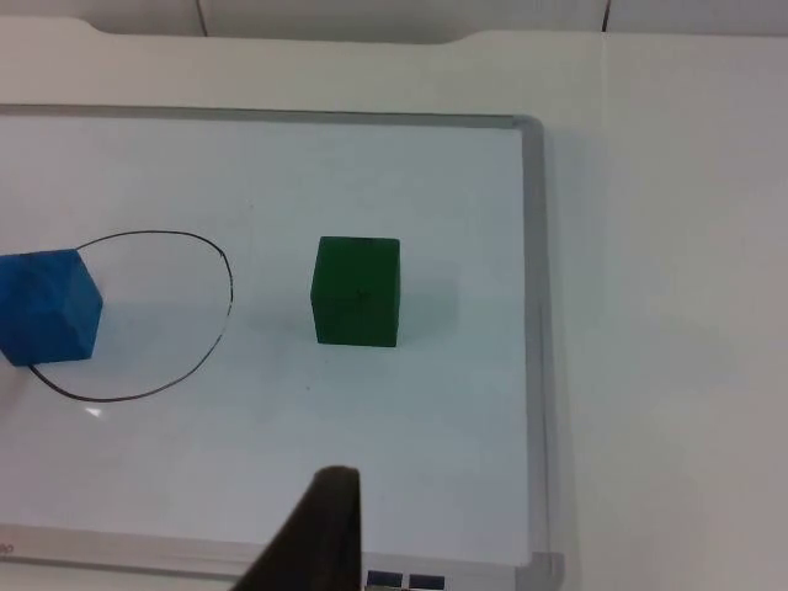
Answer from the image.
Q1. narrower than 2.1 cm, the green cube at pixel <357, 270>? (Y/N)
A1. N

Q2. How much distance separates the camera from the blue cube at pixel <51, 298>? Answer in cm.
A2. 43.2 cm from the camera.

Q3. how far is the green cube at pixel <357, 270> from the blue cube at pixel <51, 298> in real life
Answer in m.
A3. That's roughly 0.175 m.

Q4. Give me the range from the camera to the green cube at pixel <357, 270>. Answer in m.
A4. The depth is 0.434 m.

